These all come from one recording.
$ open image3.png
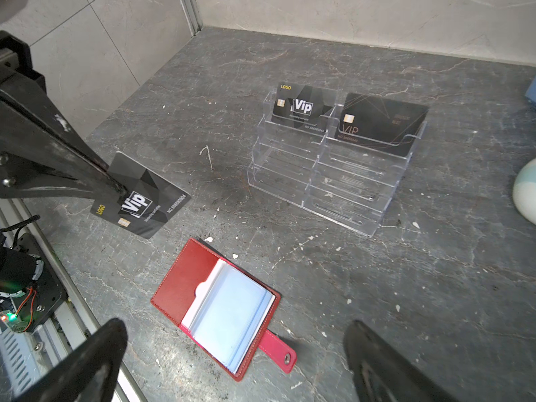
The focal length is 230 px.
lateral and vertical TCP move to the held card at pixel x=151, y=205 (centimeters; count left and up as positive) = (6.3, 0.7)
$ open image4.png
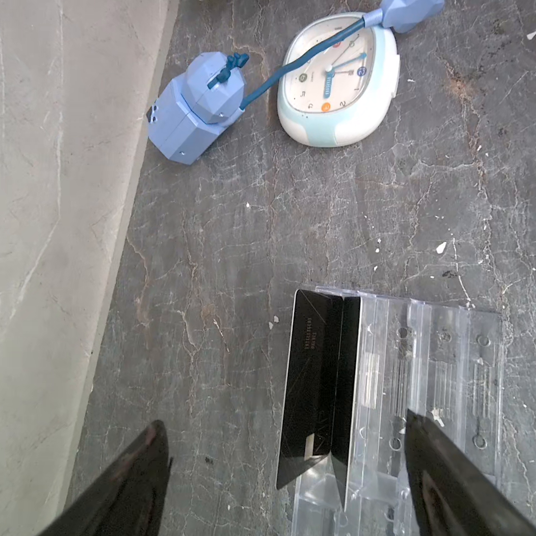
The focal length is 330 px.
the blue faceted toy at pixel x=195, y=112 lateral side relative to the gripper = left
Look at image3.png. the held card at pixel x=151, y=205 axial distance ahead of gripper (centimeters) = 9.2
